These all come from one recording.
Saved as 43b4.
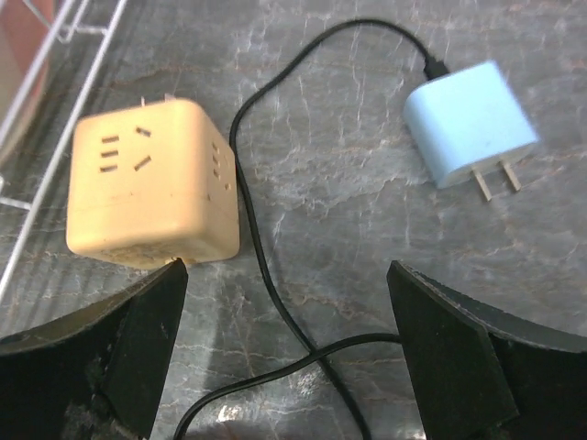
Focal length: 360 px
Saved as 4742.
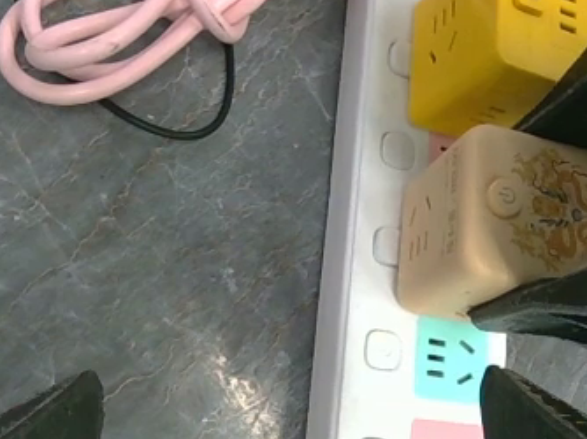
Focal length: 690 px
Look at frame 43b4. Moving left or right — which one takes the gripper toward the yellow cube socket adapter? left
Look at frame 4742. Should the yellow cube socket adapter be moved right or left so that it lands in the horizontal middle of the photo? left
